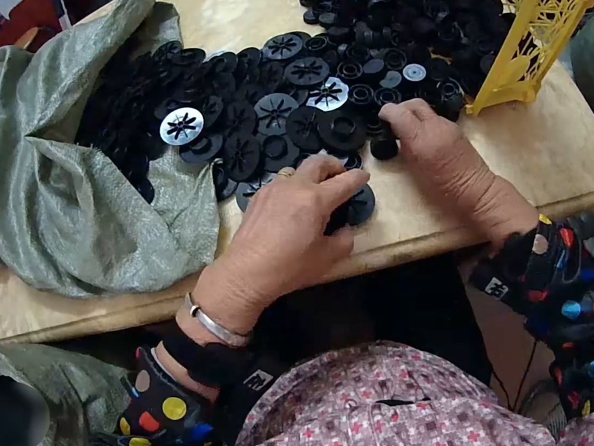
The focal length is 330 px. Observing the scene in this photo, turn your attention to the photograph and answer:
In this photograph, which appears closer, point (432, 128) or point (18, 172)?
point (432, 128)

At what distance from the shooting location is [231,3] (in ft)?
1.568

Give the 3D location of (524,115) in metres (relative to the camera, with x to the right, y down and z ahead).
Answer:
(0.291, -0.148, 0.341)

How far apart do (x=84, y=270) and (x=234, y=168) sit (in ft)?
0.670

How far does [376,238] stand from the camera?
320mm

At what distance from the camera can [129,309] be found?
343 millimetres

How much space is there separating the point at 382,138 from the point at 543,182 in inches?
7.99

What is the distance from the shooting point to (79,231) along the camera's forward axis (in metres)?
0.354

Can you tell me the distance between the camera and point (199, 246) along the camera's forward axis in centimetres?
32.5

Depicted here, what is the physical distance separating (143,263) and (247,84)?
0.237 metres

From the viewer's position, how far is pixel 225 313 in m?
0.221

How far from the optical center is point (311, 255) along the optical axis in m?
0.234

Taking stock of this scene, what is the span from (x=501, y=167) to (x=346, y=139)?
0.180m

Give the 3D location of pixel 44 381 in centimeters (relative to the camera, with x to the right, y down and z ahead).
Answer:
(-29.1, 17.0, 26.5)

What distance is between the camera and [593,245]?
69.9cm

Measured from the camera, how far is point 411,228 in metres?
0.316

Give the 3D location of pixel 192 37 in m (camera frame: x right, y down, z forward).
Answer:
(-0.169, -0.312, 0.470)

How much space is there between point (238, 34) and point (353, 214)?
0.340 m

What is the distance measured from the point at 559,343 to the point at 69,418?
0.509m
